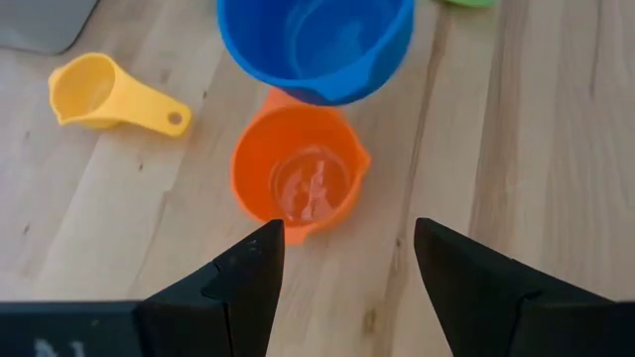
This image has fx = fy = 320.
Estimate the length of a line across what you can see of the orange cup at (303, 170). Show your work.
Physical size ≈ 8.4 cm
Edge pixels: (244, 133), (354, 203)
Size in pixels = √((354 - 244)² + (203 - 133)²) = 130 px
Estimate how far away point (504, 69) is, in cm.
24.7
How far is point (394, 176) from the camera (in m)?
0.238
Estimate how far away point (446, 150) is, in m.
0.237
